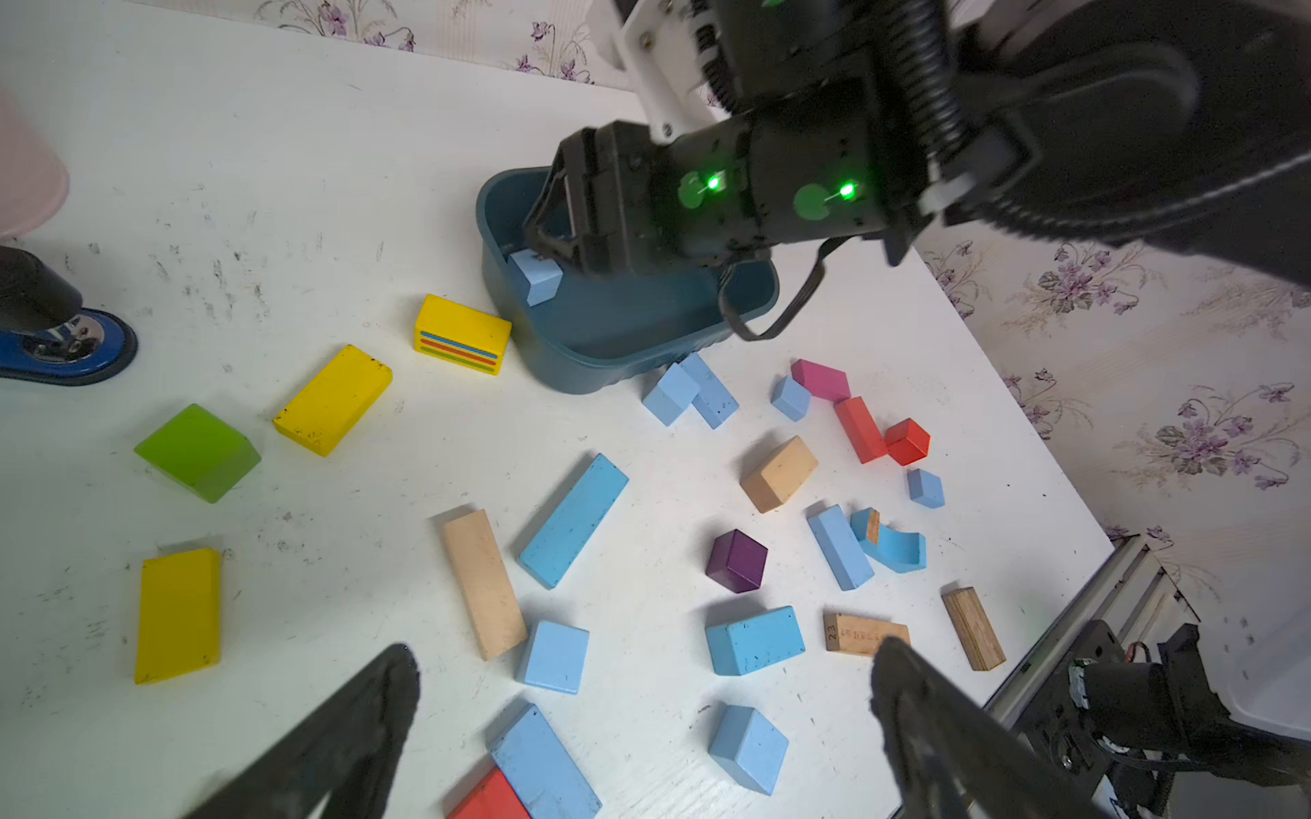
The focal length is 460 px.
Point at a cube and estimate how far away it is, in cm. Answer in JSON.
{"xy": [198, 450], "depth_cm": 22.2}
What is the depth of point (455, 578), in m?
0.270
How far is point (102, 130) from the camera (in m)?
0.294
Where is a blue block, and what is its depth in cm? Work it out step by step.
Location: (553, 550)
Endpoints: (533, 577), (614, 466)
Apparent size = √((614 - 533)² + (577 - 466)²) = 137 px
Real size ≈ 8.6 cm
Distance = focal length · real size / apparent size = 460 · 8.6 / 137 = 28.9 cm
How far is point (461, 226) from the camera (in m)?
0.378
